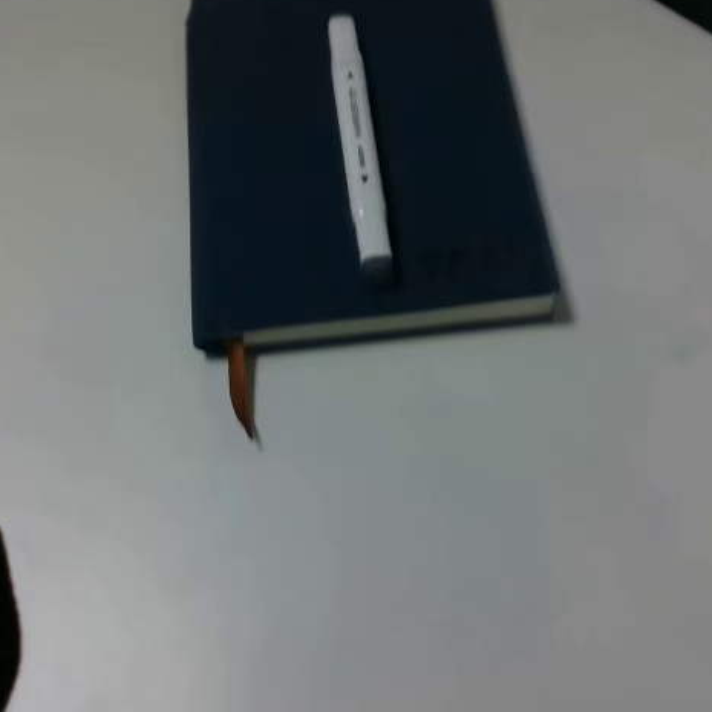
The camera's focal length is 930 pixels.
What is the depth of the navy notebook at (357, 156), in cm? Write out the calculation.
Physical span ~ 15.4 cm
Edges: (190, 173), (523, 140)
Apparent span = sqrt((523 - 190)**2 + (173 - 140)**2) = 335 px
Depth = focal length * physical span / apparent span = 930 * 15.4 / 335 = 42.8 cm
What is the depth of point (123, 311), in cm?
41.5
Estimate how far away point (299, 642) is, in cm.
33.7
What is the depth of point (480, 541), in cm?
35.4
